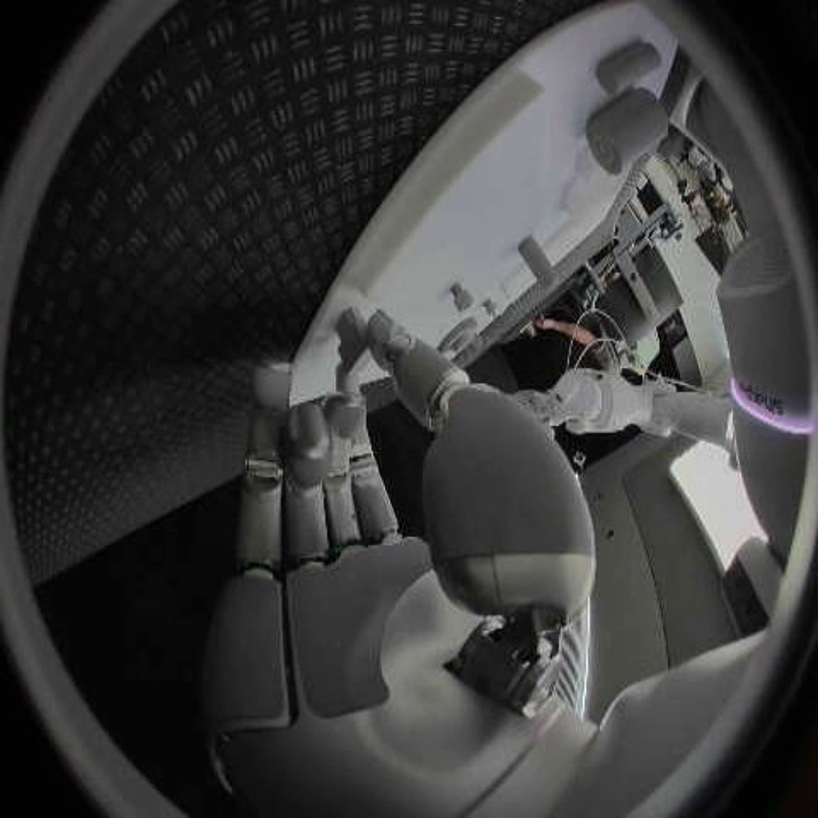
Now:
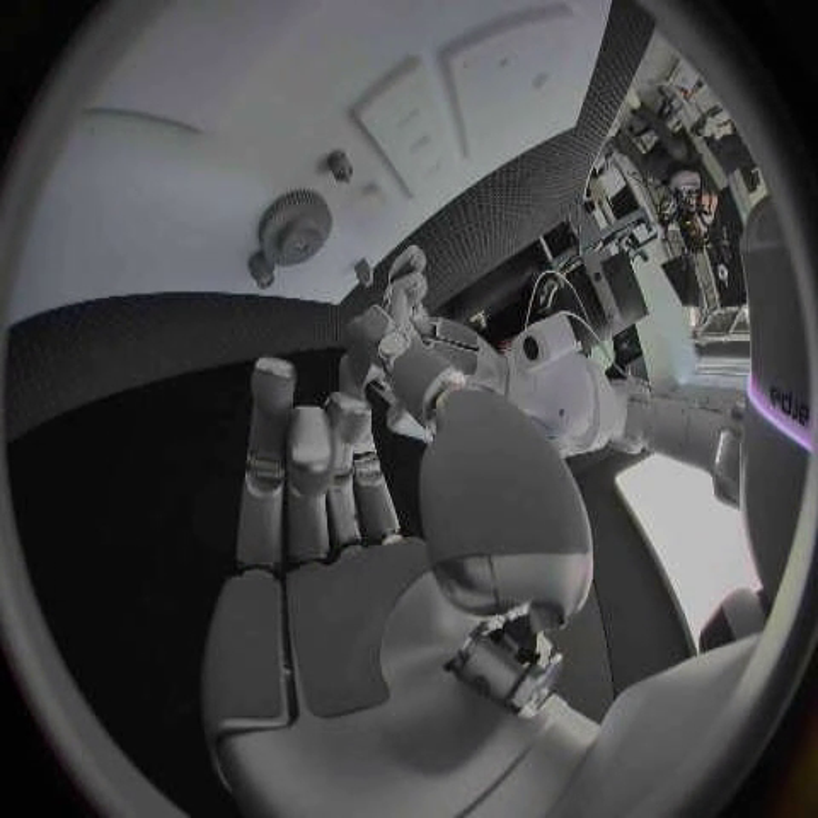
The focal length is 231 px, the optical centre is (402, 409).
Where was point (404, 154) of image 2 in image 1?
[515, 288]
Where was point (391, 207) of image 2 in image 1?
[498, 306]
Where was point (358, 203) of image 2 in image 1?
[485, 311]
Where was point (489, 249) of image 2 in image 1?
[543, 292]
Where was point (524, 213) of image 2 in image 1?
[568, 266]
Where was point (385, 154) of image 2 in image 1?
[508, 293]
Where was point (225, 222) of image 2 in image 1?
[432, 338]
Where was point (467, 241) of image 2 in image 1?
[531, 296]
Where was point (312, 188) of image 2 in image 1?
[471, 314]
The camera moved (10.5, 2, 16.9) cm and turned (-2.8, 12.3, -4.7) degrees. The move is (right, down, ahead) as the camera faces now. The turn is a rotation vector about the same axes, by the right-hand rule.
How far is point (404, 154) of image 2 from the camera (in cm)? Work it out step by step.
Match in image 1: (515, 288)
Lens distortion: too large to triangulate
Estimated depth ~ 13.7 cm
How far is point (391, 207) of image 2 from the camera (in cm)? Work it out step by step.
Match in image 1: (498, 306)
Lens distortion: too large to triangulate
Estimated depth ~ 19.8 cm
